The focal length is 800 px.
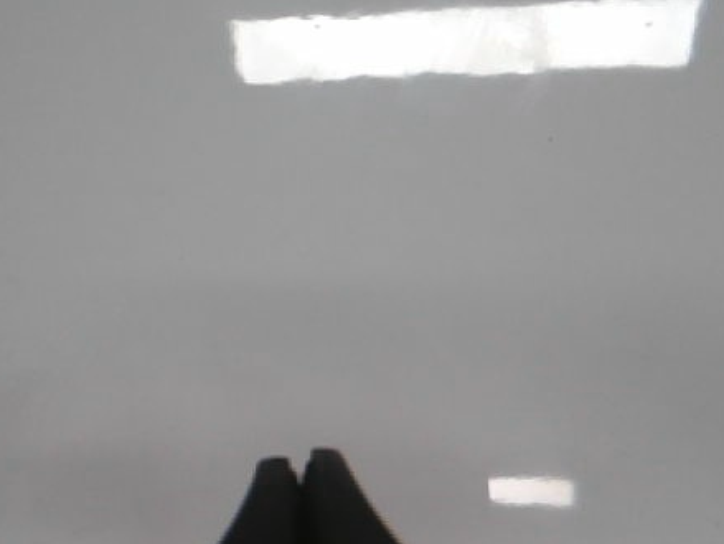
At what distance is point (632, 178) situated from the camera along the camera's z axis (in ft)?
1.037

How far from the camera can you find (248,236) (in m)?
0.316

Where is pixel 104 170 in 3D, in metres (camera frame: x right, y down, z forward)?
(-0.104, -0.041, 0.322)

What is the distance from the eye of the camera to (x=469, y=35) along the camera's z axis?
12.85 inches

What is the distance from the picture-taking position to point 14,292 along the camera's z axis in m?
0.315

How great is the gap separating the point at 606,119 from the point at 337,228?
110 mm

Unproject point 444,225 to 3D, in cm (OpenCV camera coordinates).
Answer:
(3.2, -1.8, 31.5)

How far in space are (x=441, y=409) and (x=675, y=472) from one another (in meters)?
0.085

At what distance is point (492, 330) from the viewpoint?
1.012 ft

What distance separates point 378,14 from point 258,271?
0.114 metres

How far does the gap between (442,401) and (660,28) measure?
166 mm

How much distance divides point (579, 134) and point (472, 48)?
2.11 inches

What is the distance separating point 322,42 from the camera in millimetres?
328

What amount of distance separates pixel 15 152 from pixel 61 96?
30 mm

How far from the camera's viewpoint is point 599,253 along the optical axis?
0.312 metres

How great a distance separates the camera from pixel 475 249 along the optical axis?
0.313 m

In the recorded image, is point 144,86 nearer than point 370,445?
No

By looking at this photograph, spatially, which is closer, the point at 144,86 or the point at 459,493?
the point at 459,493

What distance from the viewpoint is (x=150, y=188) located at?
32.0 centimetres

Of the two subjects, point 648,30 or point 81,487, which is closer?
point 81,487

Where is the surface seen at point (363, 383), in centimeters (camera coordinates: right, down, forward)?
(0.1, 4.2, 30.7)
